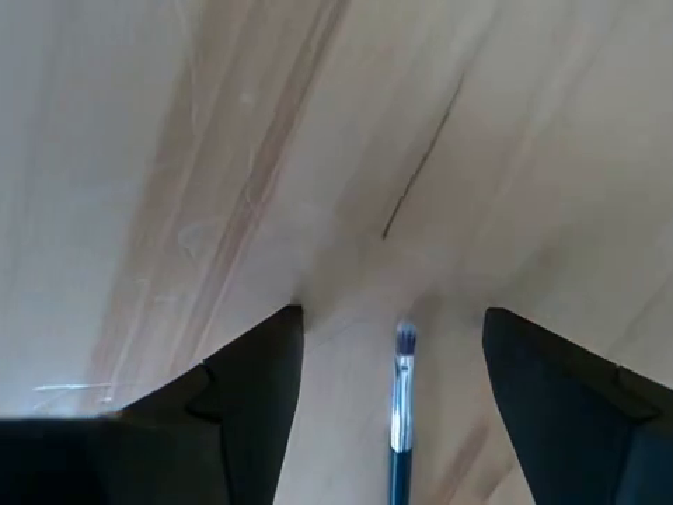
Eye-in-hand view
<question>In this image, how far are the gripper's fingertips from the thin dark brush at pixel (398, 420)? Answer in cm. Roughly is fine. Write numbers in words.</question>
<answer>Three centimetres</answer>
